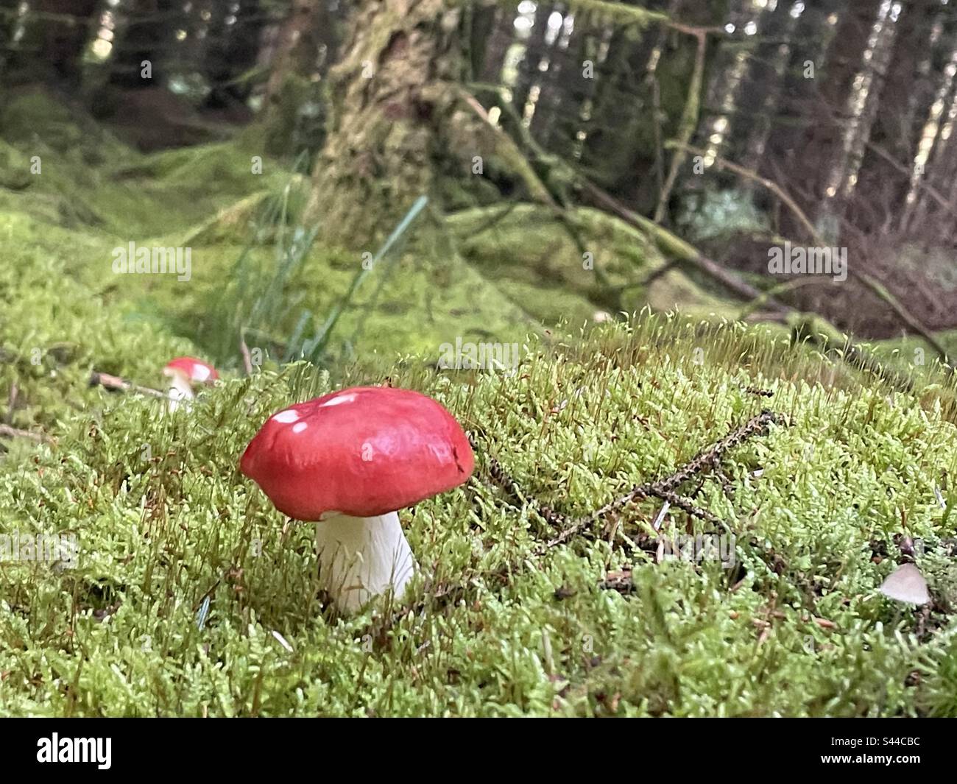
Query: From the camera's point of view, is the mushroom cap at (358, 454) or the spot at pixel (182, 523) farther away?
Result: The spot at pixel (182, 523)
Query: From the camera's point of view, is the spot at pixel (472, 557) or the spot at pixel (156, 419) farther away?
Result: The spot at pixel (156, 419)
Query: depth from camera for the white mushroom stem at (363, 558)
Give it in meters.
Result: 0.256 meters
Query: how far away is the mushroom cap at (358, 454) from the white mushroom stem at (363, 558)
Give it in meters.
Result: 0.044 meters
